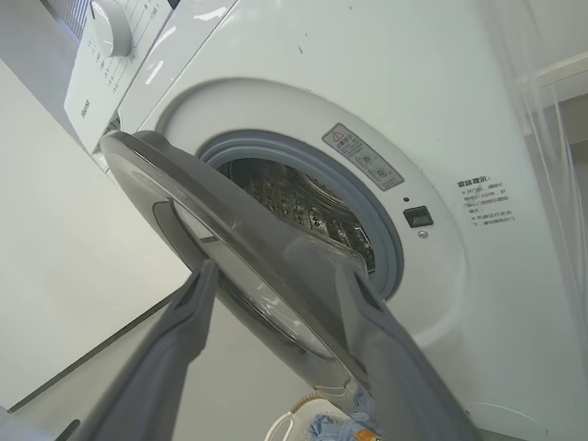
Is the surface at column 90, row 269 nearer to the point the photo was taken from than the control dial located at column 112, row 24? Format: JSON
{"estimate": false}

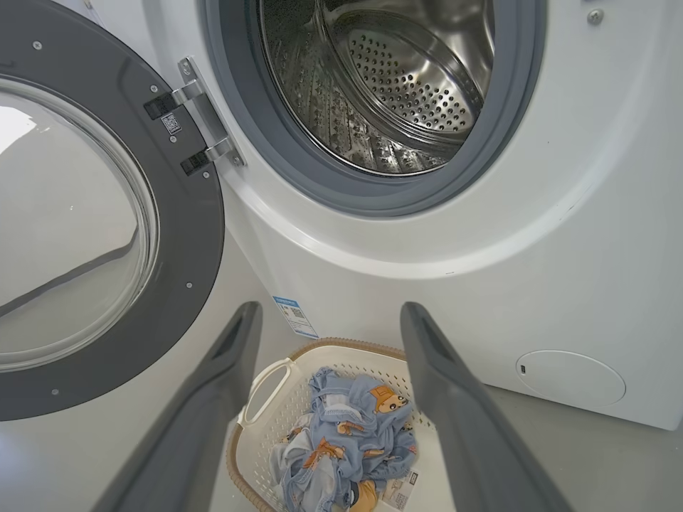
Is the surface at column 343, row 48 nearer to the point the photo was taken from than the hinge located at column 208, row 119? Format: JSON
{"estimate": false}

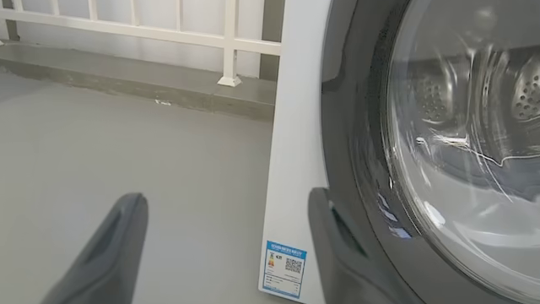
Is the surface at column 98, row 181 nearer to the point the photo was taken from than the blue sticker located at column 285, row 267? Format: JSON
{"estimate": false}

